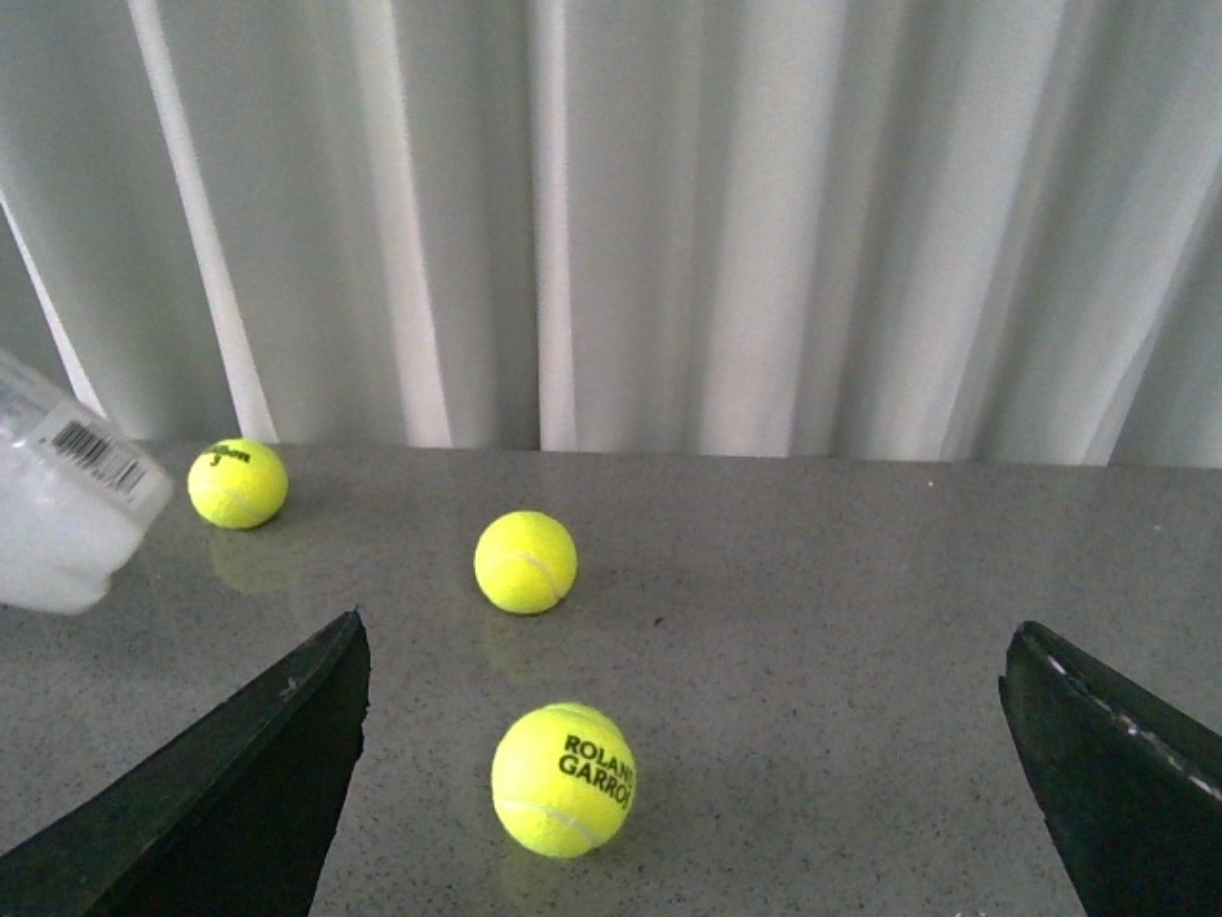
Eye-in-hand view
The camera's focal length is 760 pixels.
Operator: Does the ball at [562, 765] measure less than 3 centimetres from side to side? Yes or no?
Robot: no
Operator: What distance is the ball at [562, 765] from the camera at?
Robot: From the viewpoint of this photo, the ball at [562, 765] is 33.2 centimetres away.
